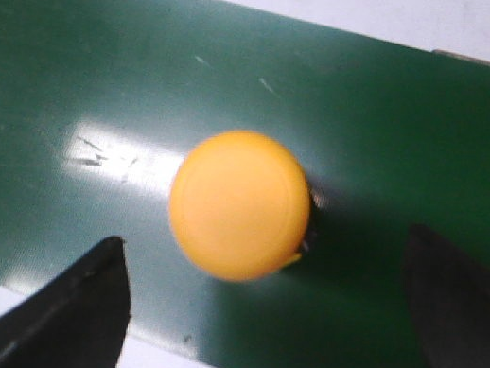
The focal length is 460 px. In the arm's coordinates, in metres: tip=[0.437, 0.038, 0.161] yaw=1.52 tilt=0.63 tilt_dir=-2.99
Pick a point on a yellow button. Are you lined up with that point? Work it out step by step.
Yellow button: pixel (239, 199)
Spot straight below the gripper: (269, 267)
Gap right in the image ≈ -0.007 m
Gap up in the image ≈ 0.018 m
Image right, in the arm's axes = (cos(yaw), sin(yaw)) = (cos(1.52), sin(1.52)) = (0.051, 0.999)
Image up, in the arm's axes = (-sin(yaw), cos(yaw)) = (-0.999, 0.051)
Move = gap right × image right + gap up × image up = -0.007 × (0.051, 0.999) + 0.018 × (-0.999, 0.051) = (-0.018, -0.006) m
Goal = tip + move = (0.437, 0.038) + (-0.018, -0.006) = (0.419, 0.032) m
Length of the move = √((-0.018)² + (-0.006)²) = 0.019 m
Lined up (within 0.02 m)? 0.019 < 0.02, so yes
